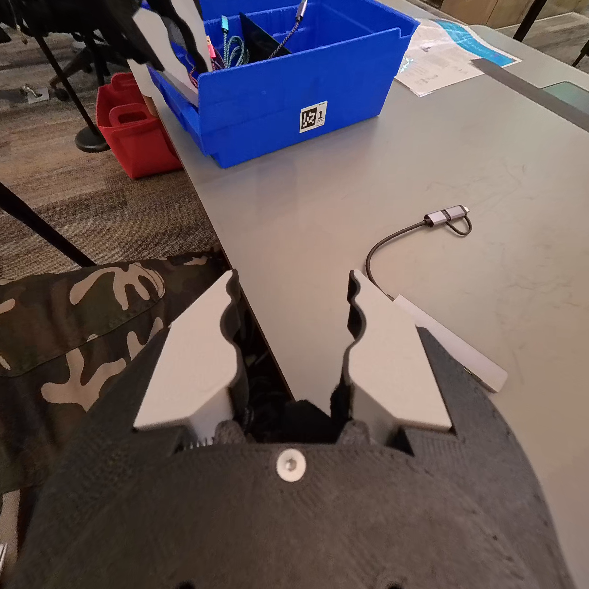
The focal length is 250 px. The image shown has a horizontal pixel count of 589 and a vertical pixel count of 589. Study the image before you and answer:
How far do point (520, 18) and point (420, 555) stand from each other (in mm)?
4185

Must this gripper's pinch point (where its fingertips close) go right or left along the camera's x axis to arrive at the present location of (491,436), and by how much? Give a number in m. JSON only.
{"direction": "right", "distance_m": 0.046}

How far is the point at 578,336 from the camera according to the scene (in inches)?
8.86

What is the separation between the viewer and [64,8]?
126.4cm

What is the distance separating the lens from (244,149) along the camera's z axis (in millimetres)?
311

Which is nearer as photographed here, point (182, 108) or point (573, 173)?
point (182, 108)

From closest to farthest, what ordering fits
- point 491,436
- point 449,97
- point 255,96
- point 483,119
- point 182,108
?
point 491,436, point 255,96, point 182,108, point 483,119, point 449,97

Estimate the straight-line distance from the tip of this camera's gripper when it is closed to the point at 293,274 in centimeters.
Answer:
9.7

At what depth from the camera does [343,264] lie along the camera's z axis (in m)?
0.256

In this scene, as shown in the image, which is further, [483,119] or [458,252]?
[483,119]

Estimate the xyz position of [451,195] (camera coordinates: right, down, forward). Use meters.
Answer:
(0.196, -0.124, 0.308)

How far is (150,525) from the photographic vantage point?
42 mm

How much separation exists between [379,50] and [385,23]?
76 millimetres

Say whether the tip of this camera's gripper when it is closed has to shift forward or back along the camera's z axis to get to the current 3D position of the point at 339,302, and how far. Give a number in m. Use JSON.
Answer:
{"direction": "forward", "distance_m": 0.083}

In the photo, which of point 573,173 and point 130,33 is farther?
point 573,173

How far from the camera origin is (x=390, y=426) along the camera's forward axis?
0.063 m

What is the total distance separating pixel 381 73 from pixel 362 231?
0.224 meters

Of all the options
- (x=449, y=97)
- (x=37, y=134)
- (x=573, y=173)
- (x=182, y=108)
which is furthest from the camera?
(x=37, y=134)

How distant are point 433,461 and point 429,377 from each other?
0.078 ft

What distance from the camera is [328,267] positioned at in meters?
0.254

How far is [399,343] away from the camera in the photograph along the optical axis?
0.084 meters

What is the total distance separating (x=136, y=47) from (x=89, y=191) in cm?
141.3

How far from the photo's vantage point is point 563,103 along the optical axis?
0.416 meters

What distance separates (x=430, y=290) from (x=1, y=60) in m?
3.361

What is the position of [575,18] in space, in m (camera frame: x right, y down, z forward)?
(2.900, -2.849, 2.549)

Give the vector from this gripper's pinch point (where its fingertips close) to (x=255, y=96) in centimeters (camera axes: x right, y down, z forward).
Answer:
(-4.2, -19.6, 11.1)

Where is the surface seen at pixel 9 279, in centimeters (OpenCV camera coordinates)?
(-117.3, -6.4, 101.6)
